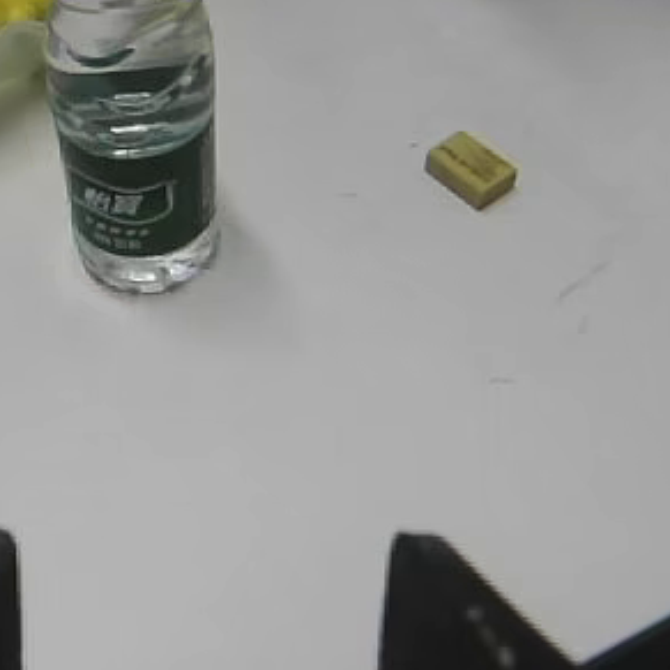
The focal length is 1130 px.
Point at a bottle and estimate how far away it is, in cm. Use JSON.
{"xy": [127, 97], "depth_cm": 37.2}
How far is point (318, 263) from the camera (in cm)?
45.6
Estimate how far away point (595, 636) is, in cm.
35.8
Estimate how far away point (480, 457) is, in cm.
39.9
